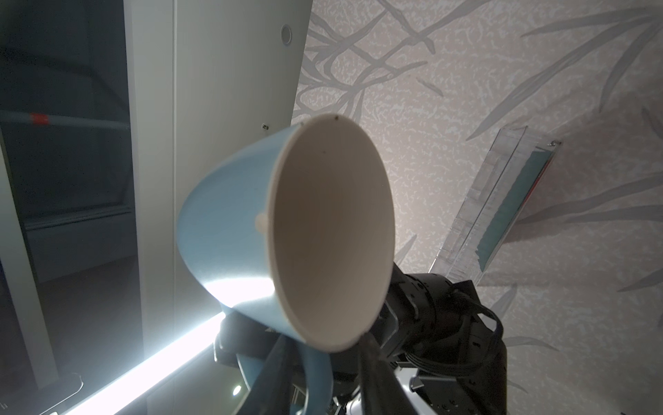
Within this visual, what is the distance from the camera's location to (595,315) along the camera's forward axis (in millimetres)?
459

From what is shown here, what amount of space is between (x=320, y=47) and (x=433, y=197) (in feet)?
1.604

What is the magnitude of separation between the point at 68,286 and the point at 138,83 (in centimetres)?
152.3

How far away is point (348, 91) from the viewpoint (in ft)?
2.073

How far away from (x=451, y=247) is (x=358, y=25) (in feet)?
1.853

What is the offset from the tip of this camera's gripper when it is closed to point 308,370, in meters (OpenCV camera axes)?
(-0.004, 0.007, -0.006)

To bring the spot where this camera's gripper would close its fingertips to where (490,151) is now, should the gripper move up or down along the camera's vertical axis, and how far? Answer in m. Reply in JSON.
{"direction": "up", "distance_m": 0.162}

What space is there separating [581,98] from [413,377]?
21.34 inches

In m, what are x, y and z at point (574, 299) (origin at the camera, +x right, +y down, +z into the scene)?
(0.511, 0.171, 0.472)

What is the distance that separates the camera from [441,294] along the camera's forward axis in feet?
0.678

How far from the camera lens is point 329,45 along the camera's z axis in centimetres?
63.7

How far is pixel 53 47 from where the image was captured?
1483mm

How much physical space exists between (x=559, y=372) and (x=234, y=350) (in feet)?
2.410

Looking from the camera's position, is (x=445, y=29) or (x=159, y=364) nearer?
(x=445, y=29)

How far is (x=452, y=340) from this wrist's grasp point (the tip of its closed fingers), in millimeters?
179

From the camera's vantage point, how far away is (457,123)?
1.707 feet

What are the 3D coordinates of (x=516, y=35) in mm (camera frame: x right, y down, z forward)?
(370, -311, 446)

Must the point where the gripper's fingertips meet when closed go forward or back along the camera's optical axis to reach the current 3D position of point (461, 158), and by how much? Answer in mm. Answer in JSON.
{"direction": "forward", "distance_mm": 434}

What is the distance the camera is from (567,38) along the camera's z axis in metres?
0.414

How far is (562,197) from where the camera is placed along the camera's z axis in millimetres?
456

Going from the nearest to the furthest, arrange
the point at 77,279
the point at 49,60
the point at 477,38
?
the point at 477,38, the point at 49,60, the point at 77,279

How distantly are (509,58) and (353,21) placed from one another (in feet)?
1.185

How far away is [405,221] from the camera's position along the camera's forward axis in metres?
0.618

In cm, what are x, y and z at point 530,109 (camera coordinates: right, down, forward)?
(40.7, -18.3, 45.5)

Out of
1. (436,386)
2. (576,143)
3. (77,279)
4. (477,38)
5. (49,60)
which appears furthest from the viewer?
(77,279)

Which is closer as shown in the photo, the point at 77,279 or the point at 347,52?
the point at 347,52

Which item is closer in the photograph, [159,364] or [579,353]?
[579,353]
